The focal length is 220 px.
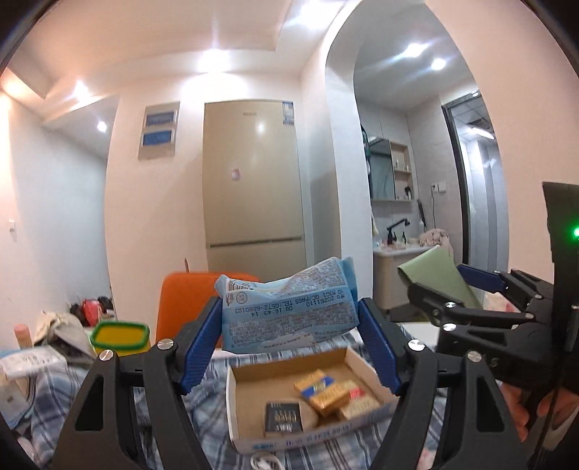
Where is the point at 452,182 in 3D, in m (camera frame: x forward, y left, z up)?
(1.597, -1.526, 0.552)

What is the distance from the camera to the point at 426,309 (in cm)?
14.4

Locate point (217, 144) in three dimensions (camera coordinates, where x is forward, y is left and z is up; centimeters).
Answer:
(106.3, 37.8, 51.7)

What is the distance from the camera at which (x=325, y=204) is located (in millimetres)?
1511

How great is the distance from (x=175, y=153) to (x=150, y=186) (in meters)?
0.316

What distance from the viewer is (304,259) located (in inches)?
47.29

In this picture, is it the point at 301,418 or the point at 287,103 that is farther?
the point at 287,103

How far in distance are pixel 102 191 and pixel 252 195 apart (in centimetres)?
305.2

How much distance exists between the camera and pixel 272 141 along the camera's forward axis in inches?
44.86

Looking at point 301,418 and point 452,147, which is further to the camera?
point 452,147

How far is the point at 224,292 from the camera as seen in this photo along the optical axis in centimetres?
10.4

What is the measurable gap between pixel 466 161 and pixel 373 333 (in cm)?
366.6

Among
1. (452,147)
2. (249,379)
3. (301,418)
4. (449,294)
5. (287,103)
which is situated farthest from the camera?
(452,147)

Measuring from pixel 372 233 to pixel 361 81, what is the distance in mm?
1446

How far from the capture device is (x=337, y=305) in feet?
0.333

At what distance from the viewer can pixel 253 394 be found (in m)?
0.324

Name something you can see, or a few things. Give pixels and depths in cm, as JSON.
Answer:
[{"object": "cardboard box", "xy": [308, 401], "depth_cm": 27.9}, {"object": "blue tissue pack", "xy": [288, 309], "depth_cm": 10.0}, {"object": "plaid cloth", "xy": [203, 416], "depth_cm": 25.3}]

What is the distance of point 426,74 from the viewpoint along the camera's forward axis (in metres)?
1.267
